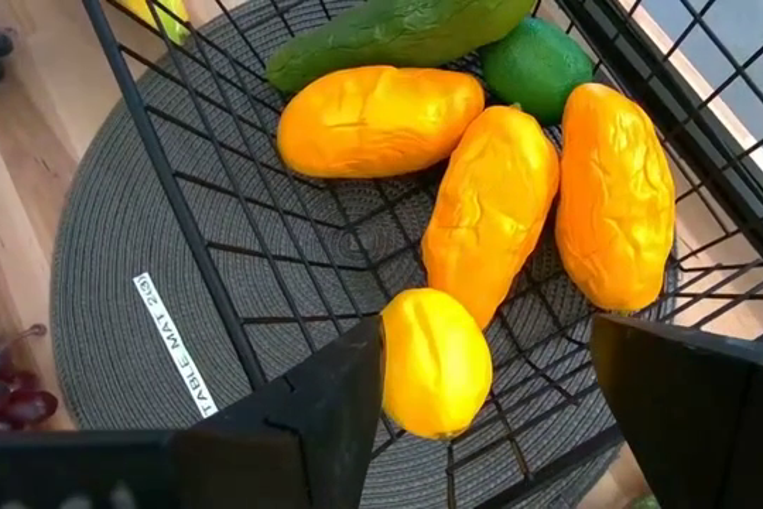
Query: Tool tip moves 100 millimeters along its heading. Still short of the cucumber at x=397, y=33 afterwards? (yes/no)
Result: yes
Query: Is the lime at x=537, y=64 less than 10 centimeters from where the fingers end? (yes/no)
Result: no
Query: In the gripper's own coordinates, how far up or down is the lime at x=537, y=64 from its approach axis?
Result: up: 66 millimeters
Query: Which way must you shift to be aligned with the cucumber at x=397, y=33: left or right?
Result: left
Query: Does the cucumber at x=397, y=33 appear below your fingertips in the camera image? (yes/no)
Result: no
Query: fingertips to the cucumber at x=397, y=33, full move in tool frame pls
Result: left: 37 millimeters, up: 81 millimeters and forward: 169 millimeters
